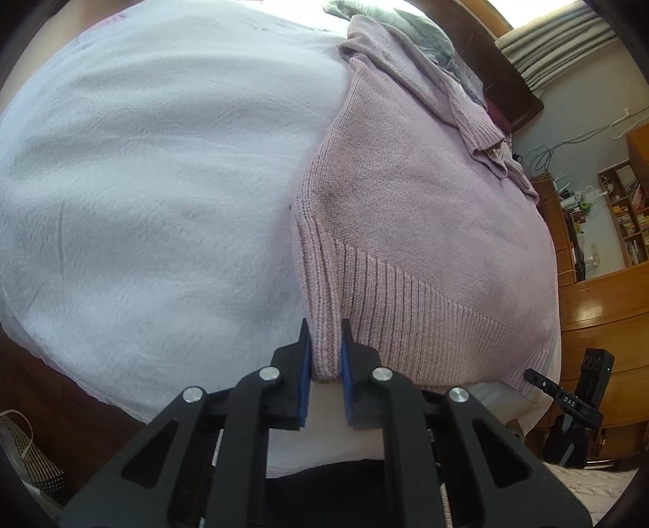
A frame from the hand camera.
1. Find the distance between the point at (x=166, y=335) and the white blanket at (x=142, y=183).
9.4 cm.
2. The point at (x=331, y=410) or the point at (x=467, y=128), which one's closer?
The point at (x=331, y=410).
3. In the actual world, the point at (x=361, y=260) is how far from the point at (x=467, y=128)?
30.2 cm.
